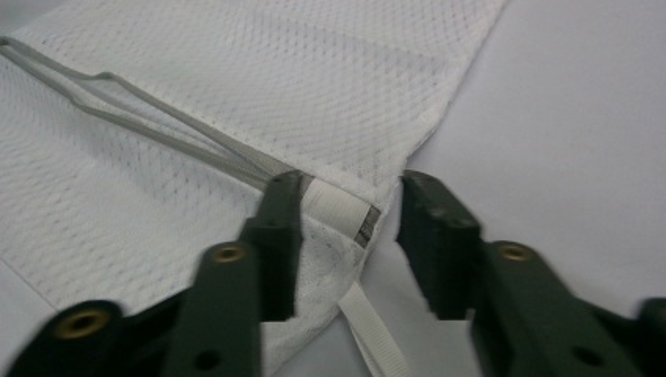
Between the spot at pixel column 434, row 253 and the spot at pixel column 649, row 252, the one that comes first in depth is the spot at pixel column 434, row 253.
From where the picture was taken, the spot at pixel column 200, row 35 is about 236 mm away.
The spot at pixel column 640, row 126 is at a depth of 146 mm.
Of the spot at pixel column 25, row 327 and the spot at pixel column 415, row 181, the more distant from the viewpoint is the spot at pixel column 25, row 327.
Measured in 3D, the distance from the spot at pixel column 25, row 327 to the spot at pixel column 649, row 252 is 228 mm.
